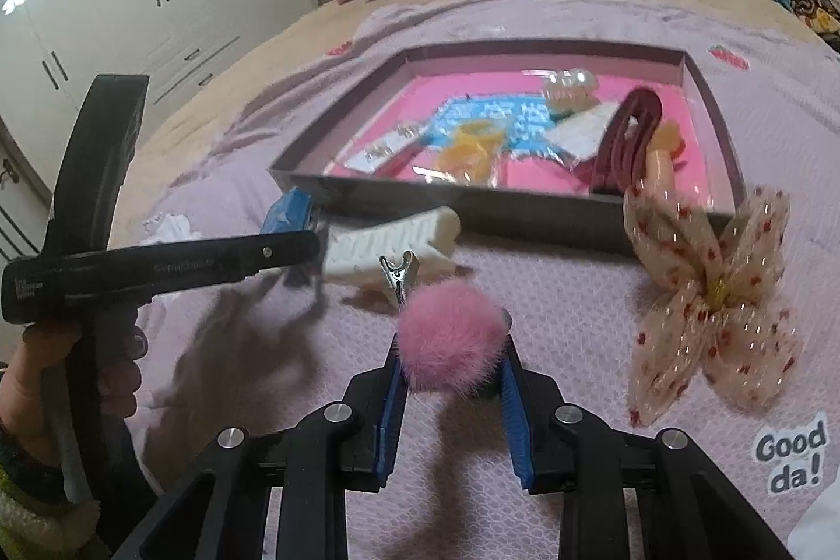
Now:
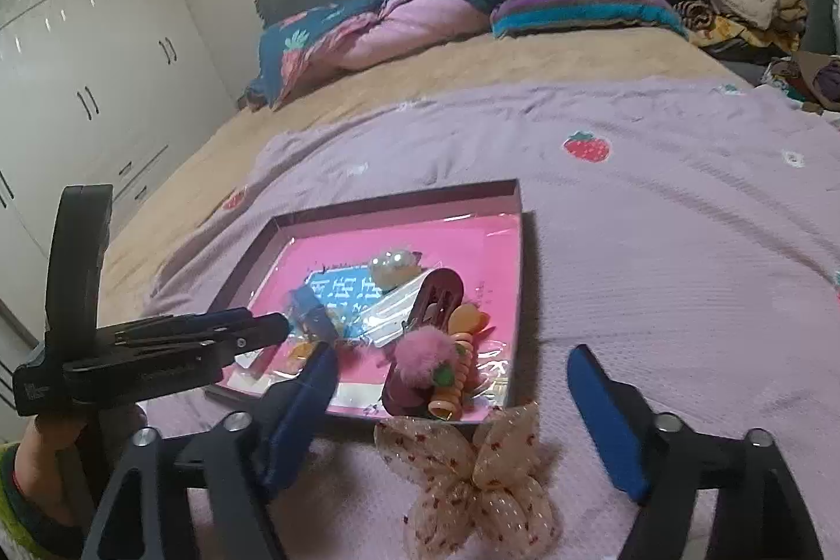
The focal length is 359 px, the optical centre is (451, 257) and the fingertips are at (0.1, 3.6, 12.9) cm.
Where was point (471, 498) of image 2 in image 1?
[709, 317]
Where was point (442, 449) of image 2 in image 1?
[698, 237]
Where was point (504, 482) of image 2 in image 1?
[760, 286]
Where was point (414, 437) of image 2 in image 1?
[673, 213]
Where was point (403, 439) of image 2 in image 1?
[651, 220]
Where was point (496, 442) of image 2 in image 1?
[765, 225]
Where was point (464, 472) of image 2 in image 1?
[716, 272]
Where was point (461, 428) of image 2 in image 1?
[712, 218]
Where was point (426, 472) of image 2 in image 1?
[670, 273]
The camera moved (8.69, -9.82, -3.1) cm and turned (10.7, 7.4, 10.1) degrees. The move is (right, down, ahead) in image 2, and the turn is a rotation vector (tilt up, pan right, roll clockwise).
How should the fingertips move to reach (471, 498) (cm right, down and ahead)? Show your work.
Match in image 1: (709, 317)
Lens distortion: too large to triangulate
Depth by eye: about 15.7 cm
Right of the camera: about 1.0 cm
Down from the camera: about 12.7 cm
Offset = (right, down, depth) - fingertips = (1.0, 12.7, 15.7) - (0.1, 3.6, 12.9) = (0.9, 9.1, 2.8) cm
If I closed now, would that point be between the fingertips? no
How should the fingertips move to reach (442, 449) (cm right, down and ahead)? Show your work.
Match in image 1: (698, 237)
Lens distortion: too large to triangulate
Depth by eye: about 16.2 cm
Right of the camera: about -0.5 cm
Down from the camera: about 9.7 cm
Offset = (right, down, depth) - fingertips = (-0.5, 9.7, 16.2) - (0.1, 3.6, 12.9) = (-0.6, 6.1, 3.3) cm
If I closed now, would that point be between the fingertips? no
